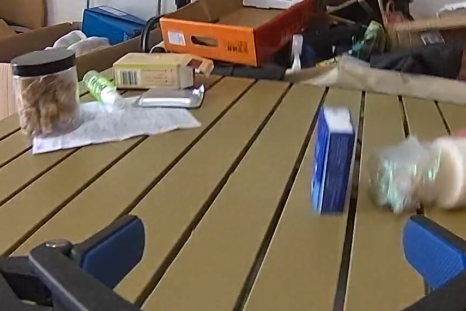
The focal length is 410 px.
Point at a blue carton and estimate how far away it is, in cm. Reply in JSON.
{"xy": [333, 161], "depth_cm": 31.6}
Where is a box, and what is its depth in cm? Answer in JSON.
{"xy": [155, 71], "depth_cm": 60.8}
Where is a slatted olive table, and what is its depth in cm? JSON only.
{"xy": [223, 180], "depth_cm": 38.6}
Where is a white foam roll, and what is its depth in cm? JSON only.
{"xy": [460, 172], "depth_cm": 31.4}
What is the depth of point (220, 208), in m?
0.338
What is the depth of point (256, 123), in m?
0.517
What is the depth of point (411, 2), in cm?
100.5
